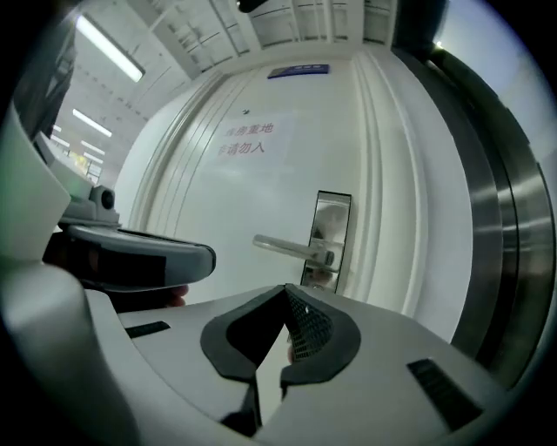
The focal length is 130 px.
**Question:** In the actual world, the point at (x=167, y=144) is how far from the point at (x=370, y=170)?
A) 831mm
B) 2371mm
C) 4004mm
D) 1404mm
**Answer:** A

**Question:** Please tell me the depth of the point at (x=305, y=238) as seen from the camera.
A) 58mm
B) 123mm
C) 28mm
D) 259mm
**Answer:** D

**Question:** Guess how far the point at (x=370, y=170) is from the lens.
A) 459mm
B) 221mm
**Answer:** B

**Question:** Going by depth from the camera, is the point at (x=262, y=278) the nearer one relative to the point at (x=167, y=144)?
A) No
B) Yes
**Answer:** B

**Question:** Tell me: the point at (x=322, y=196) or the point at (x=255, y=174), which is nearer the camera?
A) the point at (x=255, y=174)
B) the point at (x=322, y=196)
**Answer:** B

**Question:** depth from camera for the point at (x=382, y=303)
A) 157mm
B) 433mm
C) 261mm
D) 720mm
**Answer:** A

